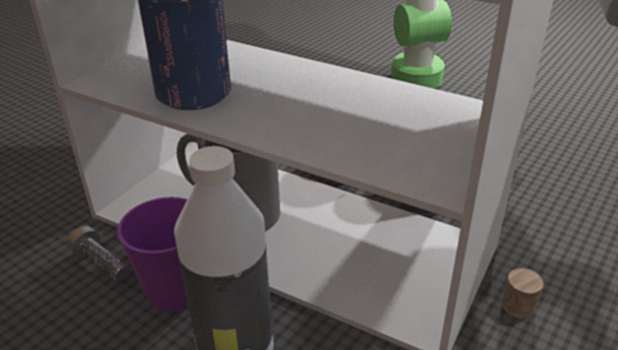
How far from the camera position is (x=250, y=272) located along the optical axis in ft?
1.444

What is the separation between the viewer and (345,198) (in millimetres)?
684

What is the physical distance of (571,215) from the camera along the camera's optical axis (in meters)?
0.663

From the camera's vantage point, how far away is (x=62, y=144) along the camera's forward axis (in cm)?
79.8

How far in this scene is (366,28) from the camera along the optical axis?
111.9cm

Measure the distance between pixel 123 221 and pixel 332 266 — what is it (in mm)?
204

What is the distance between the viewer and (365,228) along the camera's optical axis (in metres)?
0.640

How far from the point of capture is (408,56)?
0.898 meters

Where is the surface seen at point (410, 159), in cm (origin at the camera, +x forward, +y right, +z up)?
(46.8, 8.0, 1.2)

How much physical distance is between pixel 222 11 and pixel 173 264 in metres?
0.220

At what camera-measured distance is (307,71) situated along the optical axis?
59.8cm

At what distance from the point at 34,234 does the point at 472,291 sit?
46.2 centimetres

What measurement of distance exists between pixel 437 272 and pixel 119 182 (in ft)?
1.209

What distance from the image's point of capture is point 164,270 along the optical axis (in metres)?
0.519

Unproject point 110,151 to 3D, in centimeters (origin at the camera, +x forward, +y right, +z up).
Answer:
(65.9, -21.7, 2.6)

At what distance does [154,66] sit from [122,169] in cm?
20.5

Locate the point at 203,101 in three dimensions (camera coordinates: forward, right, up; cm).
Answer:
(52.7, -9.3, 6.5)
